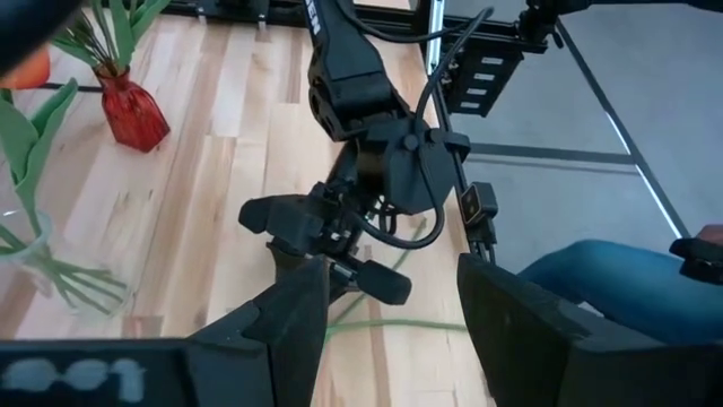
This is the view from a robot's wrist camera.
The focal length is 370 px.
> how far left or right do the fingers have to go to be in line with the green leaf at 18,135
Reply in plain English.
Estimate: 8.0 inches left.
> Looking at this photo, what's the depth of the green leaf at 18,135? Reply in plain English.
Around 8.0 inches.
